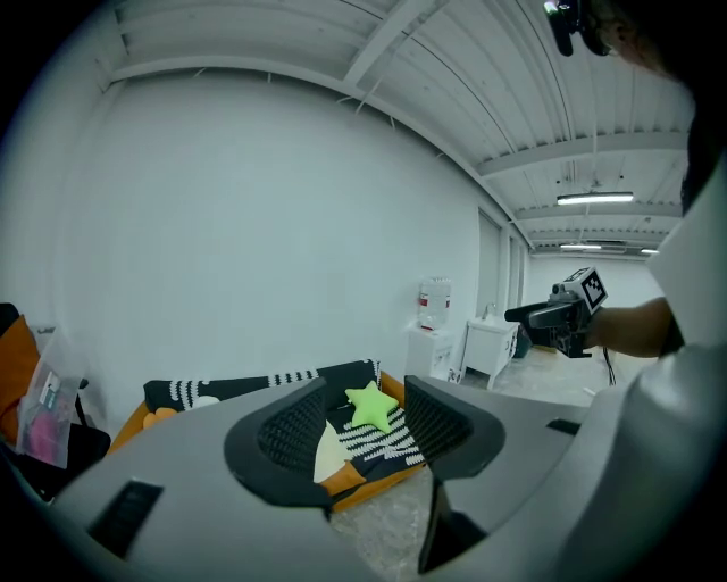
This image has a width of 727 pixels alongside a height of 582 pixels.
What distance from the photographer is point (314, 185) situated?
992mm

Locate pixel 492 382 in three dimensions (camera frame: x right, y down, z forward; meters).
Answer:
(1.603, 1.145, 1.745)

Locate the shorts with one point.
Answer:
(325,451)

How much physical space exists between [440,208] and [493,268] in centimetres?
201.9

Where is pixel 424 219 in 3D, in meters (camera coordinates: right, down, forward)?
(0.549, -0.675, 1.498)

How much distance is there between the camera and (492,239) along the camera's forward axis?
2738 millimetres

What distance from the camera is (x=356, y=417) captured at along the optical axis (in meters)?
0.869

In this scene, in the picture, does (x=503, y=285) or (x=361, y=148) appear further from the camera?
(x=503, y=285)

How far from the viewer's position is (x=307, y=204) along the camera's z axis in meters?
0.981

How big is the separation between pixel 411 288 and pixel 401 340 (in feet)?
1.501

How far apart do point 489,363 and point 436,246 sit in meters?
1.612

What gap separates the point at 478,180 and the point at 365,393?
109.57 inches

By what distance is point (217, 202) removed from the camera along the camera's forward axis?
0.722 metres

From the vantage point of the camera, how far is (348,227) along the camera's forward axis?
1.129 meters

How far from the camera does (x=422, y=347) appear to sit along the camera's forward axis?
1.349 metres

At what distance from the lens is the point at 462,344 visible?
2.025 m

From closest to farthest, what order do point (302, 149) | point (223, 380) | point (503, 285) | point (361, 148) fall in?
point (223, 380), point (302, 149), point (361, 148), point (503, 285)

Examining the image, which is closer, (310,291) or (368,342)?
(310,291)
